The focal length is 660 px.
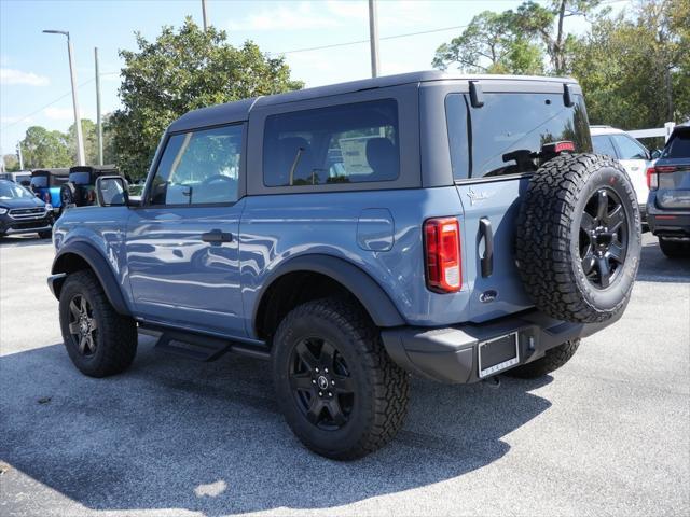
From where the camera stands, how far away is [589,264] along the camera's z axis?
335cm

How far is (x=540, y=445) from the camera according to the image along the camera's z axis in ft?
11.9

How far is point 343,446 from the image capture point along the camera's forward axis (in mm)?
3457

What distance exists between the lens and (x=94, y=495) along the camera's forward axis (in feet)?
10.9

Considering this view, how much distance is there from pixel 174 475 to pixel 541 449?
6.44 ft

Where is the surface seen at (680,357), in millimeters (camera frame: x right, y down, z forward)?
(2531, 743, 5004)

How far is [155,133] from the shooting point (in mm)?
16766

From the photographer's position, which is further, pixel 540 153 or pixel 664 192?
pixel 664 192

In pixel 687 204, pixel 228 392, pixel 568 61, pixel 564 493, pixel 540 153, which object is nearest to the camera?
pixel 564 493

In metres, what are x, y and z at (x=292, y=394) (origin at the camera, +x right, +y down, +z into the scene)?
(-0.29, 0.75, 3.67)

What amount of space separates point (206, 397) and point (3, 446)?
1281mm

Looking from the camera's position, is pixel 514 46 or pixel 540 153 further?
pixel 514 46

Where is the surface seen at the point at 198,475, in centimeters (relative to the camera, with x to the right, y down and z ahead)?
(-77, 114, 349)

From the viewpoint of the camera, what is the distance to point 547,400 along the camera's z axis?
4258 millimetres

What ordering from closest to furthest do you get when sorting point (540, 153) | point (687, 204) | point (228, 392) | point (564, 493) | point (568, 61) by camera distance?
point (564, 493), point (540, 153), point (228, 392), point (687, 204), point (568, 61)

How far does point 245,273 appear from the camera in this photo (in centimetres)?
387

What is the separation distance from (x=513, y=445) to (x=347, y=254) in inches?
56.3

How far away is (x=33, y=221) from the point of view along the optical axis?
59.3 feet

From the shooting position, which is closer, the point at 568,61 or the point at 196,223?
the point at 196,223

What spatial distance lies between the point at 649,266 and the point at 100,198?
7048 millimetres

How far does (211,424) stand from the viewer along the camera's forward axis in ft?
13.7

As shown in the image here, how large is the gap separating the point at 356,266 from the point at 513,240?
80cm

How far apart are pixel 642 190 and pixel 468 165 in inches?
356
